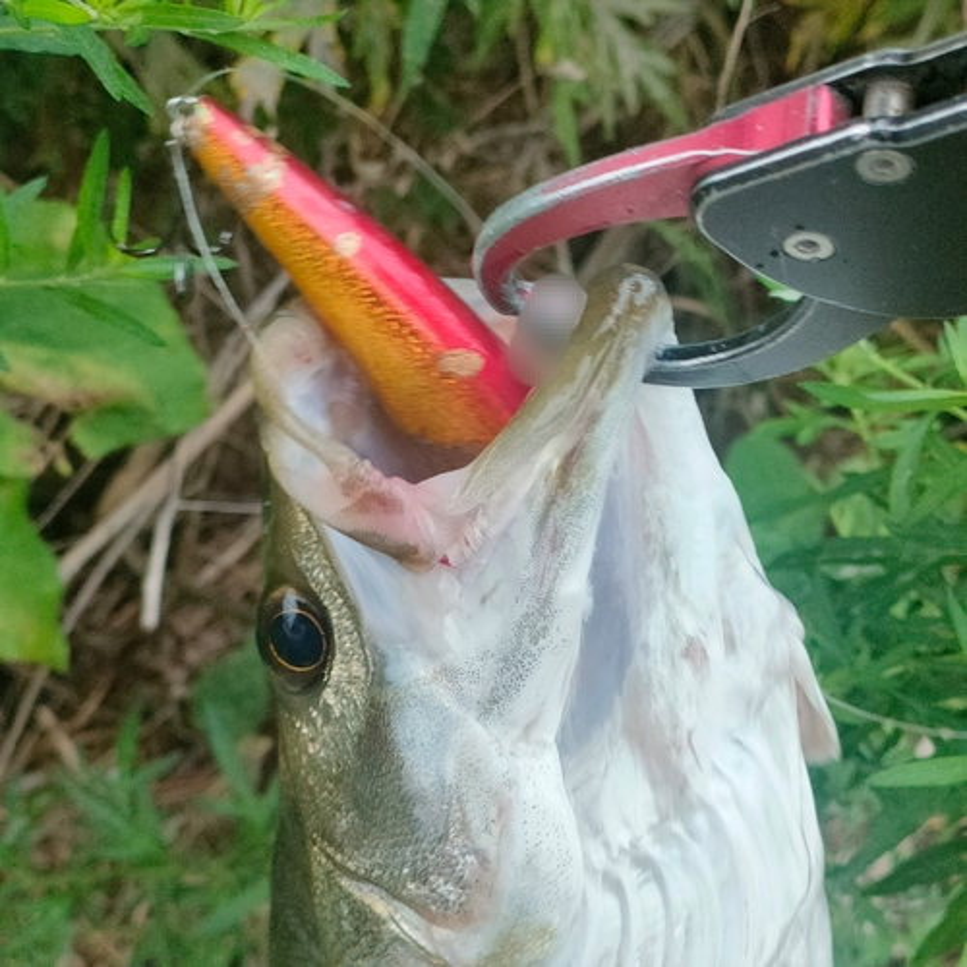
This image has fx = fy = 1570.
How far should the jaws open to grab the orange and red lure @ x=362, y=289, in mm? Just the number.
25
How far off is the orange and red lure @ x=362, y=289 from whoever took this picture, in mm? Just the number.
353
